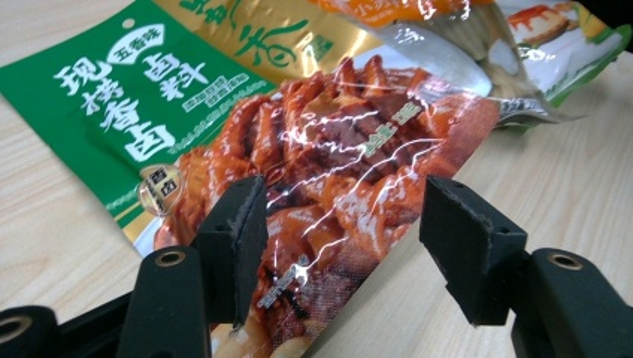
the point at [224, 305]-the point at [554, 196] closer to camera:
The point at [224, 305].
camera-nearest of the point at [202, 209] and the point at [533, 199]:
The point at [202, 209].
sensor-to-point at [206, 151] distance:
15.5 cm.
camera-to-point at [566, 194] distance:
18.8 cm.
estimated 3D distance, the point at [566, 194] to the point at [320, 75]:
15.9 cm.
